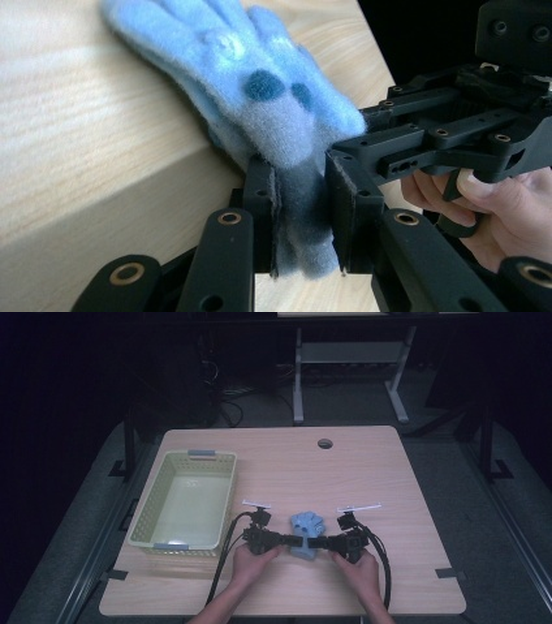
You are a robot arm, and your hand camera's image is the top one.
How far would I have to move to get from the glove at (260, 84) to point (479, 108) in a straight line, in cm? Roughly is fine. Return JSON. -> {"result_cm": 13}
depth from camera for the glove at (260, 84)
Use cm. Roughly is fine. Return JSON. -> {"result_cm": 9}
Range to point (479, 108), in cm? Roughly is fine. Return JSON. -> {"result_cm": 15}
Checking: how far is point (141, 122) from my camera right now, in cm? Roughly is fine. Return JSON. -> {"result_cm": 10}
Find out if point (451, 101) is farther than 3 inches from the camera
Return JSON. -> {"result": true}
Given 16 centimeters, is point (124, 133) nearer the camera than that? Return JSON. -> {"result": true}
